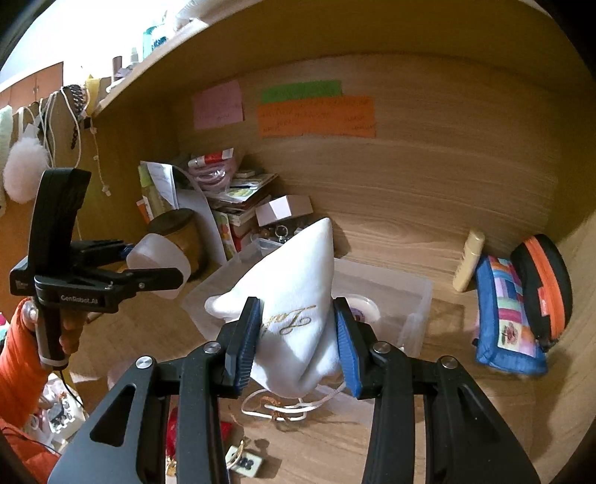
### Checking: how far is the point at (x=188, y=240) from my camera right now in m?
0.351

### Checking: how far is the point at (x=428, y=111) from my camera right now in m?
0.234

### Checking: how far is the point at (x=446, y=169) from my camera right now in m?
0.264

